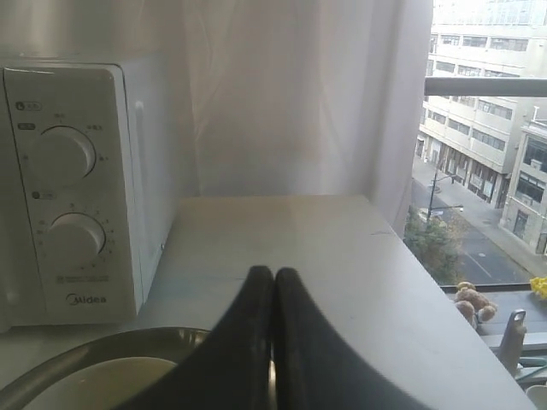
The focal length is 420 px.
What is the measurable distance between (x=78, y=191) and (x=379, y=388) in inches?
12.69

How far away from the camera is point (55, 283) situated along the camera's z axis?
0.37 metres

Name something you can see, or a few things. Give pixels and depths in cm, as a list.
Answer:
- curtain [299, 95]: 67.0 cm
- bowl [103, 379]: 28.5 cm

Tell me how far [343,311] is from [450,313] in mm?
108

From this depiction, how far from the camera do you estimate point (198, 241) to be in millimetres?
574

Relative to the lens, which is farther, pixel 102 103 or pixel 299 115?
pixel 299 115

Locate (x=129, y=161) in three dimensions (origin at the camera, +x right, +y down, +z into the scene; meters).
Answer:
(-0.122, -0.021, 0.360)

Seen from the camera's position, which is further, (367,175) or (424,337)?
(367,175)

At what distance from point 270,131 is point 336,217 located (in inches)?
6.89

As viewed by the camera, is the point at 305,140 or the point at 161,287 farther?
the point at 305,140

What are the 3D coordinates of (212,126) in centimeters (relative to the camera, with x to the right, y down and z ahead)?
(-9.7, -9.6, 67.7)

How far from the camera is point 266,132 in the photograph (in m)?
0.69

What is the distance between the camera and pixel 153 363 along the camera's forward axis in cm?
29.2

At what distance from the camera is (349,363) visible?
0.07 metres

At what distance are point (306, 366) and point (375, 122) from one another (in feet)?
2.16

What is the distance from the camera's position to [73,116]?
314mm

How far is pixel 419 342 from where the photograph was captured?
0.39m

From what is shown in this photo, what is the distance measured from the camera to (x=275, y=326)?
9.4 centimetres
